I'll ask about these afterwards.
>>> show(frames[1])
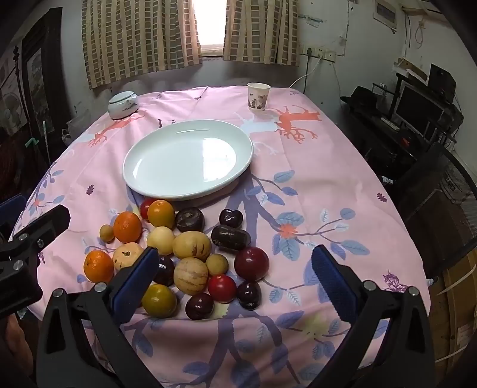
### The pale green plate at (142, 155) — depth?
Estimated at 0.355 m.

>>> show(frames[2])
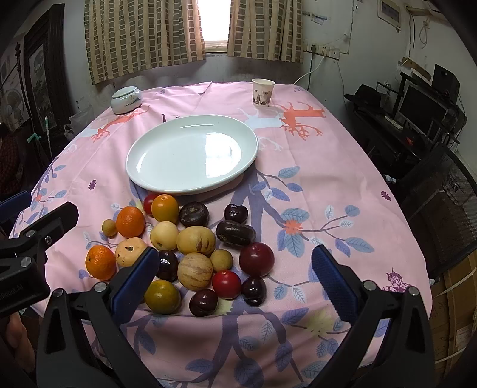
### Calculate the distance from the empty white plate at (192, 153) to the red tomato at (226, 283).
0.261 m or so.

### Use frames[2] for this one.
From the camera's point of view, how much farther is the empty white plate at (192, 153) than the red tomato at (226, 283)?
Estimated 0.182 m.

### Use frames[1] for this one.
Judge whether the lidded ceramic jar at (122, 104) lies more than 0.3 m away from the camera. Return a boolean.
true

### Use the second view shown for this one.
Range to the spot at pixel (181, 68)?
The spot at pixel (181, 68) sits about 1.008 m away.

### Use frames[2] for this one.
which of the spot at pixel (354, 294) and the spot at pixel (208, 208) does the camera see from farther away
That's the spot at pixel (208, 208).

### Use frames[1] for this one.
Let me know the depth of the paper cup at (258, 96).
I'd estimate 0.496 m.

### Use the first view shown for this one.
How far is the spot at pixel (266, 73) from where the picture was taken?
It's 1.037 m away.

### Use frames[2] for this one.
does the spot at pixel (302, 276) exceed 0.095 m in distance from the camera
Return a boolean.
true

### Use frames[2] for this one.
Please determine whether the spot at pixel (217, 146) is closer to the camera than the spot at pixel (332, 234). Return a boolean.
false

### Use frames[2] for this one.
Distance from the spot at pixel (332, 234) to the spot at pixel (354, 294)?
approx 0.191 m

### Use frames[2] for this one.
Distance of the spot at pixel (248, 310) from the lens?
Maybe 0.170 m.

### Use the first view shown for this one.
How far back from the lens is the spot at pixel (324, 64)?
The camera is 0.936 m from the spot at pixel (324, 64).

